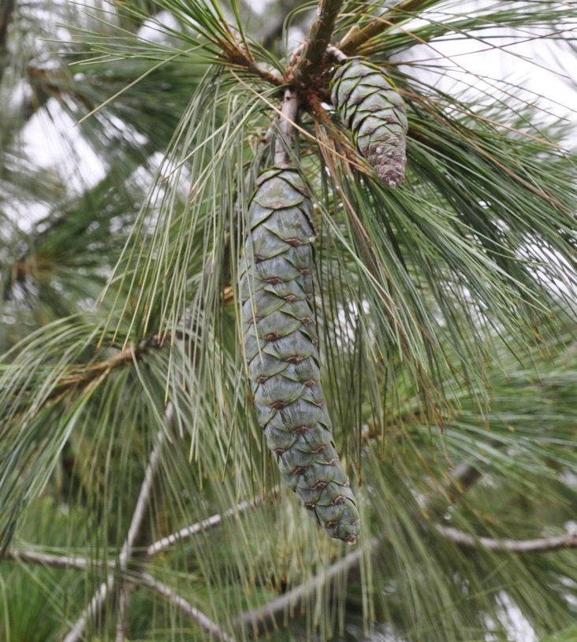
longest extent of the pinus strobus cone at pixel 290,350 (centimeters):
19
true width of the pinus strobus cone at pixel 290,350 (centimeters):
4
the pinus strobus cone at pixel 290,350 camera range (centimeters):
66
